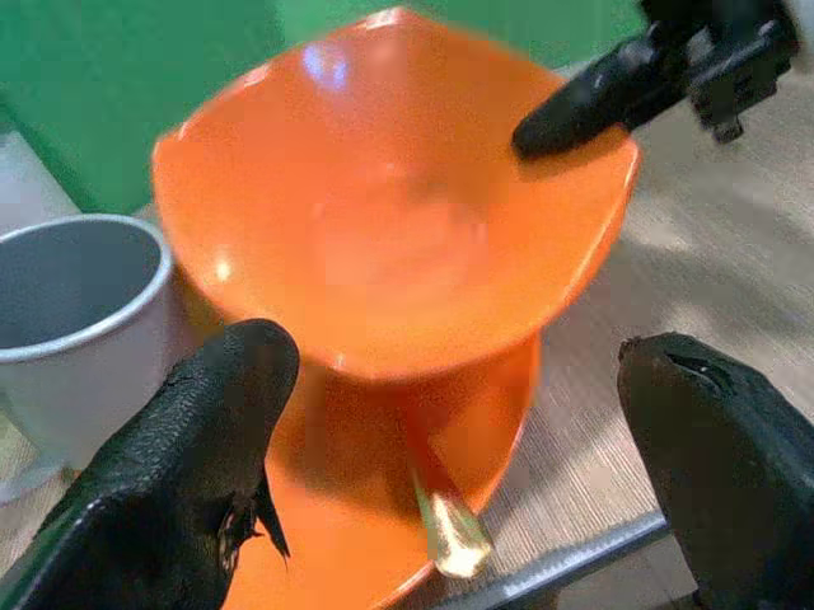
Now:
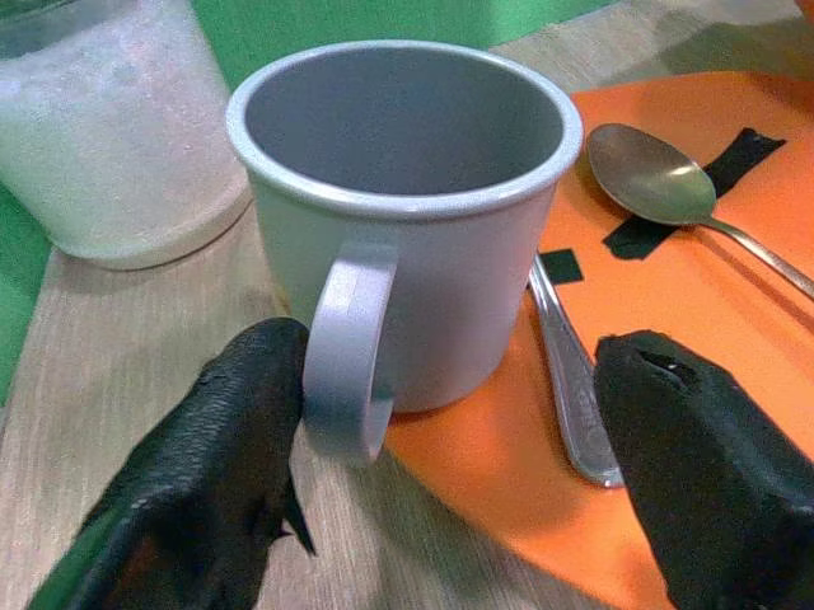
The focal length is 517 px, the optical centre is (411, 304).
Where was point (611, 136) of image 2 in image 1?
hidden
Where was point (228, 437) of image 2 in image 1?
on the gripper
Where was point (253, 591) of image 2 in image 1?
on the gripper
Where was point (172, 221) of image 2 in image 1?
out of view
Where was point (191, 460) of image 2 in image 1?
on the gripper
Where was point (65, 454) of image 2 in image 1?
out of view
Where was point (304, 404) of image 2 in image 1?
on the gripper
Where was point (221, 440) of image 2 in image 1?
on the gripper
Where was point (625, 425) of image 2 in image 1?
on the gripper
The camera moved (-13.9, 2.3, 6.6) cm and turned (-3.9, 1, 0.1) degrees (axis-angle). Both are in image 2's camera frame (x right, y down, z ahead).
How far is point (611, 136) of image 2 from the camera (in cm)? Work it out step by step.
In image 1: hidden, so can't triangulate
Estimated depth ≈ 23.0 cm
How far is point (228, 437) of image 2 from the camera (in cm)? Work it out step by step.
In image 1: it moves with the camera, so can't triangulate
Estimated depth ≈ 6.4 cm
